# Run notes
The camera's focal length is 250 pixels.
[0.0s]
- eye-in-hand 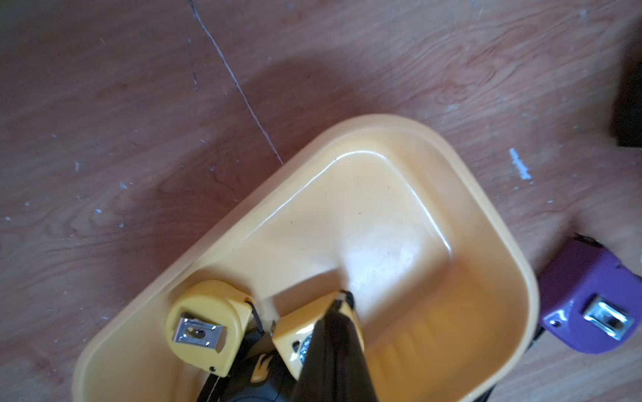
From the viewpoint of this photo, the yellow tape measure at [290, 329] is 18.0 centimeters away.
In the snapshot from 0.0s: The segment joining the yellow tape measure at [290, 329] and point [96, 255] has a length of 15.5 centimeters.
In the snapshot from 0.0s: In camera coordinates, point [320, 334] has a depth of 8.7 centimeters.
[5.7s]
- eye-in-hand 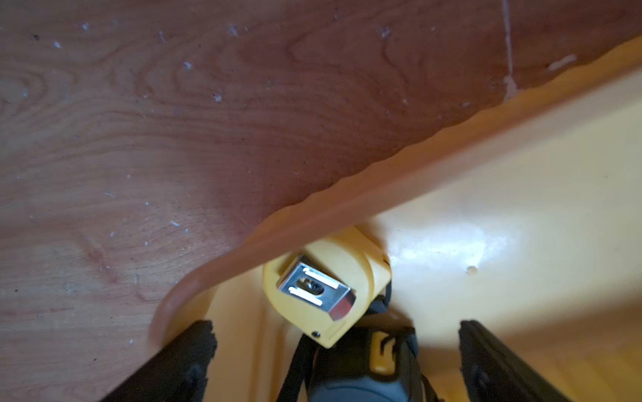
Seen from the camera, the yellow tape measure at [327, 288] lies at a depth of 11.6 centimeters.
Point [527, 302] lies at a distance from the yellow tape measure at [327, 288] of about 11.0 centimeters.
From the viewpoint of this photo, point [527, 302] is 13.2 centimeters away.
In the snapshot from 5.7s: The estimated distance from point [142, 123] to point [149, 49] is 3.3 centimeters.
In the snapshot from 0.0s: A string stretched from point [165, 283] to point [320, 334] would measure 9.1 centimeters.
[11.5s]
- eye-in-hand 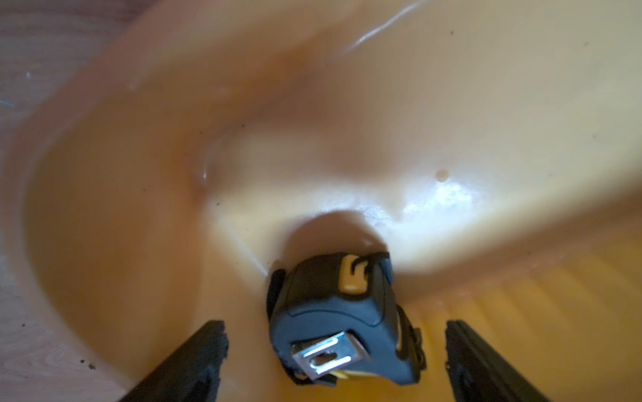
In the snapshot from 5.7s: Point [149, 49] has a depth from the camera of 11.4 centimeters.
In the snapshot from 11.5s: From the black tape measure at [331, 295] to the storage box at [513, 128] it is 10.2 centimeters.
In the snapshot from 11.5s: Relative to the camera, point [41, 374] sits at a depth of 19.9 centimeters.
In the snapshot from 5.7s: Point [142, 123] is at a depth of 12.8 centimeters.
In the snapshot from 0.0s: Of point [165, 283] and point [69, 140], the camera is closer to point [165, 283].
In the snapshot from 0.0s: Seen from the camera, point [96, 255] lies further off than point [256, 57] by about 2.8 centimeters.
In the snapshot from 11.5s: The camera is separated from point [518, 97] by 9.7 centimeters.
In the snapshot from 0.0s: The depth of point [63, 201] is 18.8 centimeters.
